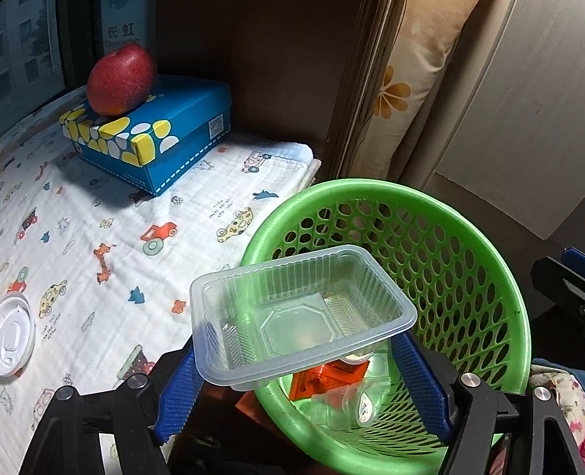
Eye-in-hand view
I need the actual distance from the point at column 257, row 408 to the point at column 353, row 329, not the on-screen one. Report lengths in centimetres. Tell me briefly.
Estimated: 37.2cm.
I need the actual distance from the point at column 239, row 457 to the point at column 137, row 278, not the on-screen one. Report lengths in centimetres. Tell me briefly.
Estimated: 30.7cm.
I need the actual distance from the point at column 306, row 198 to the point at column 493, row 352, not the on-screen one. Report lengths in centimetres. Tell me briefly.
Estimated: 24.3cm.
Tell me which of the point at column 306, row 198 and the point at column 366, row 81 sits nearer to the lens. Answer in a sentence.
The point at column 306, row 198 is nearer.
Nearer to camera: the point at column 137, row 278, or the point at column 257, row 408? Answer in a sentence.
The point at column 137, row 278 is closest.
